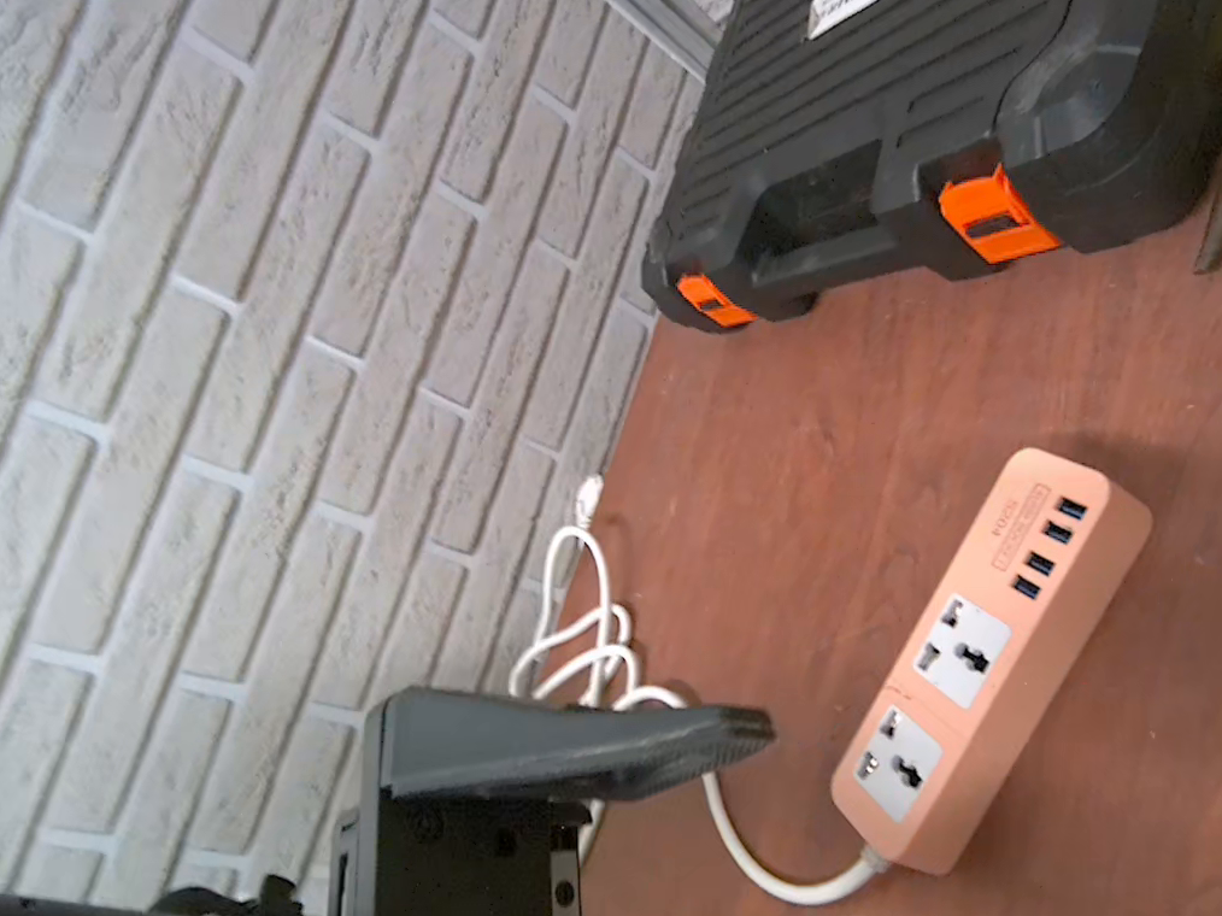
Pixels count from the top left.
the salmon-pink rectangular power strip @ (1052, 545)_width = 57 mm
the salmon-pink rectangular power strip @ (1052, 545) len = 157 mm
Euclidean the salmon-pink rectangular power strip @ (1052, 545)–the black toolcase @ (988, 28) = 210 mm
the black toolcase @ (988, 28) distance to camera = 344 mm
